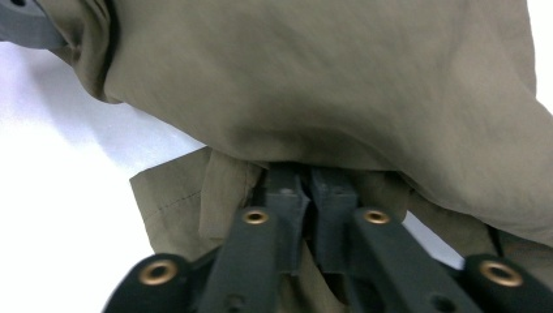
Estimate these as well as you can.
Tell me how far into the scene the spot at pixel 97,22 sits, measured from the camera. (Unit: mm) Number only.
93
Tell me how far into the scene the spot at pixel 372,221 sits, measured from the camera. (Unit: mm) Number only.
70
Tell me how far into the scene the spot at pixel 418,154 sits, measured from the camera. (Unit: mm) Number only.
78
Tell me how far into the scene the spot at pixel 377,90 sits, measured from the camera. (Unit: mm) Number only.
73
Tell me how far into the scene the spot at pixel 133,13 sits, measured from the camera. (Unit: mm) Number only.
91
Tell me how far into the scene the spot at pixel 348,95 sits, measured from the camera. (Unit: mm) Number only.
74
